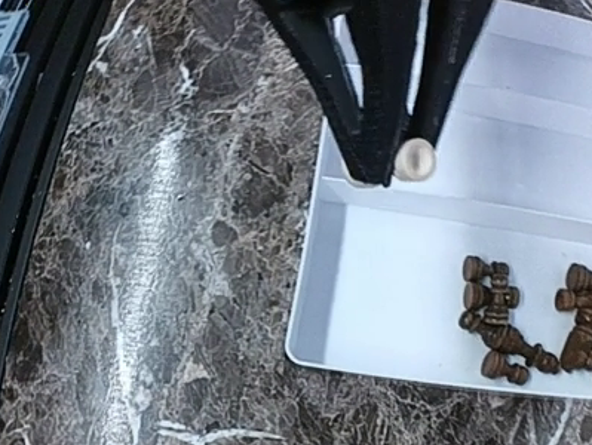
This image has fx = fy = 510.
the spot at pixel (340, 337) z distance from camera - 28.2 centimeters
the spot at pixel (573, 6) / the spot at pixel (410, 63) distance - 34.9 centimeters
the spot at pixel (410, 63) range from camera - 13.4 centimeters
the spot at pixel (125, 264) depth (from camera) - 30.2 centimeters
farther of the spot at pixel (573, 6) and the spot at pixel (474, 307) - the spot at pixel (573, 6)
